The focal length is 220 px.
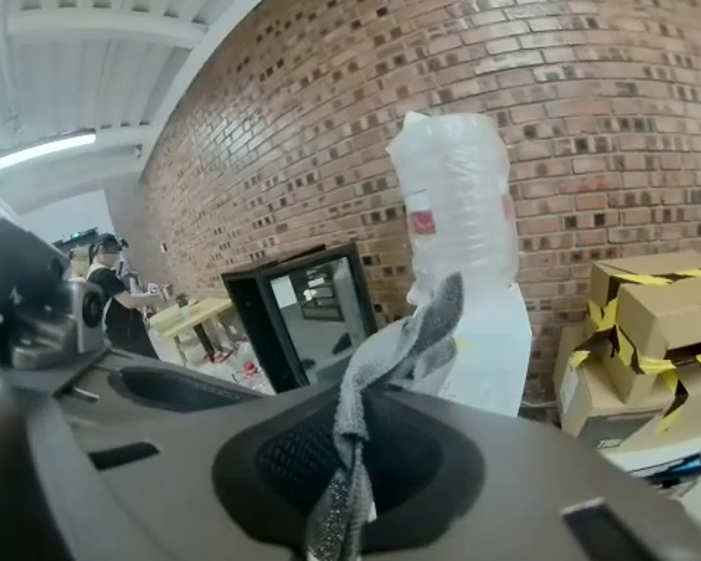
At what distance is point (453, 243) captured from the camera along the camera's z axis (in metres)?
0.443

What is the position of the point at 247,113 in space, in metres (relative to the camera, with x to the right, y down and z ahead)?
(-0.560, -0.896, 0.962)

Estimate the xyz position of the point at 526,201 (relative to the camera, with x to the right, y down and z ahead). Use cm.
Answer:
(56.4, -24.8, 57.4)

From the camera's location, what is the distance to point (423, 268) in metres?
0.513

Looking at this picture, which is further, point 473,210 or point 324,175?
point 324,175

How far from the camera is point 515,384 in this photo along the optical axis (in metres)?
0.456

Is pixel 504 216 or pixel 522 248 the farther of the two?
pixel 522 248

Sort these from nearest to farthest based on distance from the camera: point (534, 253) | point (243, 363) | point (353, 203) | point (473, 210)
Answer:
point (473, 210)
point (534, 253)
point (353, 203)
point (243, 363)

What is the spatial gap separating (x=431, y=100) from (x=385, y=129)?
0.623 feet

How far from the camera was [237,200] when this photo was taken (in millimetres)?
1264

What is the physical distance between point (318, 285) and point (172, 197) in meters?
2.084

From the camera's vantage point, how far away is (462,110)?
21.96 inches

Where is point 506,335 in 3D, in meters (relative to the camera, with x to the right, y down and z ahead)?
(0.339, 0.123, 0.420)

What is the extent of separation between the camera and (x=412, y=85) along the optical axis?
59.2 cm

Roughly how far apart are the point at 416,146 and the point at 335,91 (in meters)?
0.607

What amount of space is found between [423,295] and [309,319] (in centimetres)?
46.4

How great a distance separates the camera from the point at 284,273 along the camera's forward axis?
2.450ft

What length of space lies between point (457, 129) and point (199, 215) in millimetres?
1937

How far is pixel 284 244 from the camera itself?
46.96 inches

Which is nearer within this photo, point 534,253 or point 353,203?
point 534,253

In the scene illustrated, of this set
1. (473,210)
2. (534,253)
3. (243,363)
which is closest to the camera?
(473,210)

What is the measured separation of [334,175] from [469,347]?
2.642 ft

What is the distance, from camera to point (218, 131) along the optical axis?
1124 mm
